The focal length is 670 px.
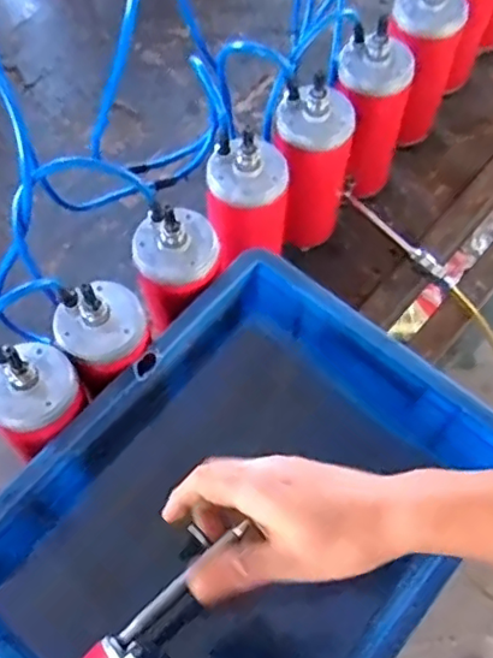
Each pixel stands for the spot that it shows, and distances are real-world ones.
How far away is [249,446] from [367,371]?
13.9cm

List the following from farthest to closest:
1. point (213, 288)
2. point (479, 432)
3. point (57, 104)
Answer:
point (57, 104), point (213, 288), point (479, 432)

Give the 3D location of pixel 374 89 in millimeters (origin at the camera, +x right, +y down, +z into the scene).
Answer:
(123, -228, 669)

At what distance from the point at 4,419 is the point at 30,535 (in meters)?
0.115

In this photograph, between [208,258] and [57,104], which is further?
[57,104]

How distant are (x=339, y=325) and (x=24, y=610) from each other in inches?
14.22

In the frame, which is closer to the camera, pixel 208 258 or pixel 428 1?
pixel 208 258

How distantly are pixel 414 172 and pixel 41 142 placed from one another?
1.490 feet

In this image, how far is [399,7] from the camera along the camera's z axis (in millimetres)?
730

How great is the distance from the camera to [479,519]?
388mm

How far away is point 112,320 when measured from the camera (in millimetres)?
543

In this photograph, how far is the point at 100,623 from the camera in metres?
0.553

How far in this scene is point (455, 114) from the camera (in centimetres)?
86.6

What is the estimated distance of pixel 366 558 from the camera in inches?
15.61

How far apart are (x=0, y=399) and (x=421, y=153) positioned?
1.910ft

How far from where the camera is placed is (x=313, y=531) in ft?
1.321

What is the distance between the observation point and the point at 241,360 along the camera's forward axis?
0.640 m

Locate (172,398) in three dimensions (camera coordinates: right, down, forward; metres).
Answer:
(-0.070, 0.067, 0.628)

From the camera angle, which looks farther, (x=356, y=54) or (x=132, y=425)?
(x=356, y=54)

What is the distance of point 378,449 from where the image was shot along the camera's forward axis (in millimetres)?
659

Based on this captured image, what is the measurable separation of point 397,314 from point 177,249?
0.308m

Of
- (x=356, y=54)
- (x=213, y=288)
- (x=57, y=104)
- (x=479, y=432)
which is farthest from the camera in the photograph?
(x=57, y=104)

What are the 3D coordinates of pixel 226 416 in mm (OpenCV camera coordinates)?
(-19, 86, 643)
